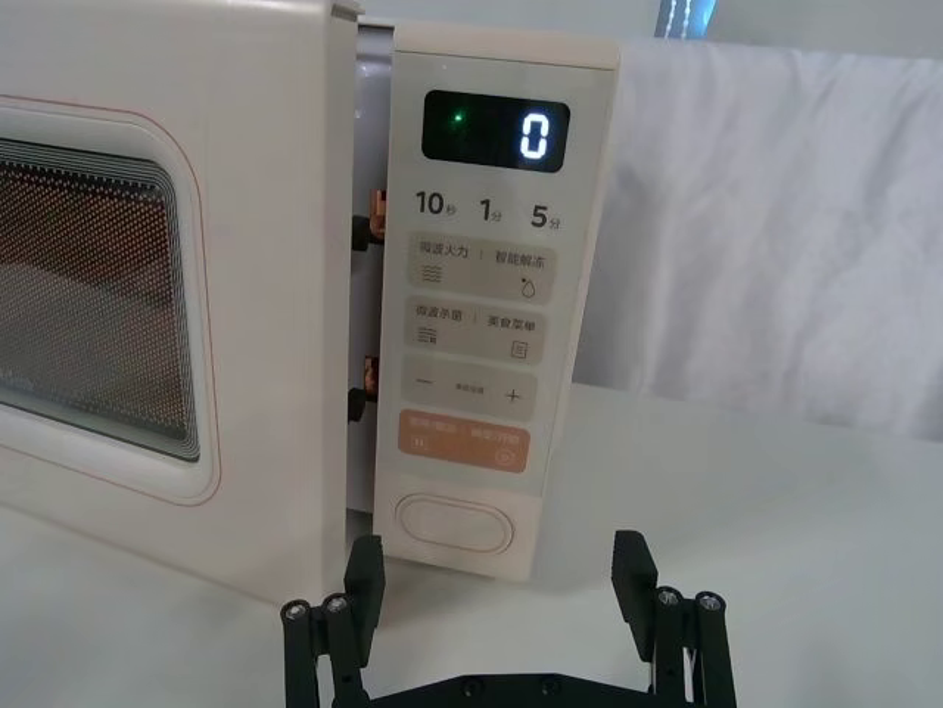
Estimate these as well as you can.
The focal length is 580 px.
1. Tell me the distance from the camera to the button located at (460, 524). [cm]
28.0 cm
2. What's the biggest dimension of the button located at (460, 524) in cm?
5.6 cm
